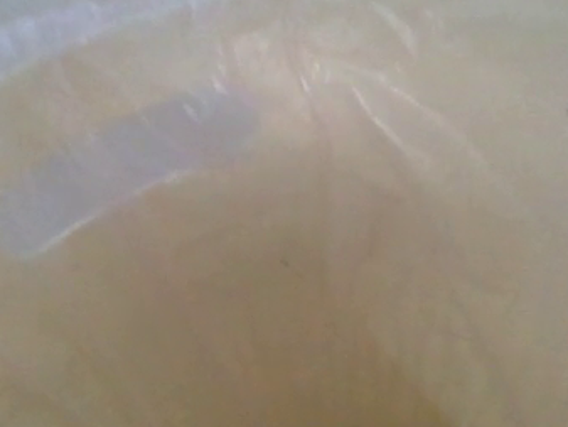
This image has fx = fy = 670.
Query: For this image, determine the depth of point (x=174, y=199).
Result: 8.1 in.
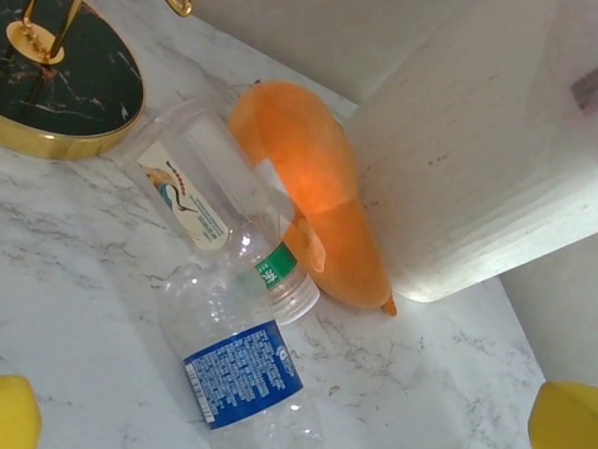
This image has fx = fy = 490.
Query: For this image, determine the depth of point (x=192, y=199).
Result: 12.2 in.
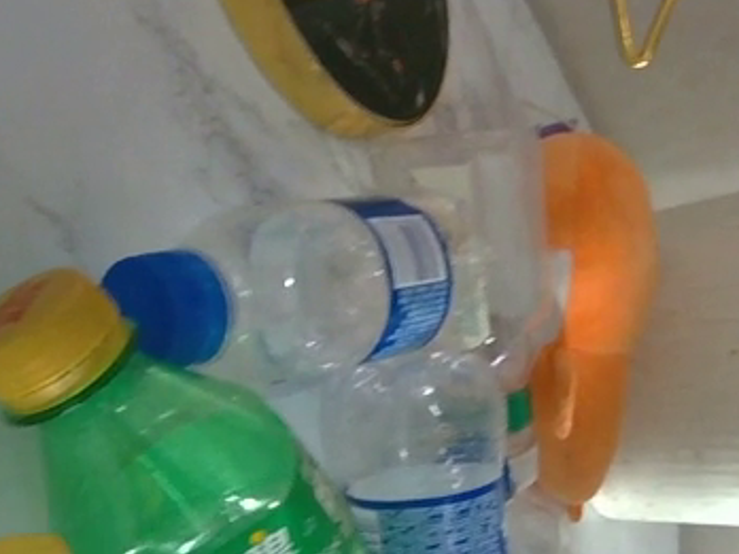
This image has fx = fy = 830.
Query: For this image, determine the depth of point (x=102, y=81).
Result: 9.8 in.
